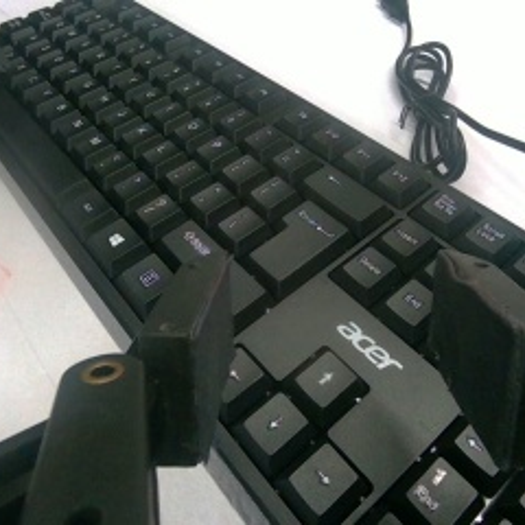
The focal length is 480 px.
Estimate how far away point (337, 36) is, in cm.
31.0
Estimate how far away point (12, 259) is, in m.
0.197
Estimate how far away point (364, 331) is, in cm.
14.9
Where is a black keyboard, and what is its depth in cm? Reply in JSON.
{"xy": [176, 162], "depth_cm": 20.1}
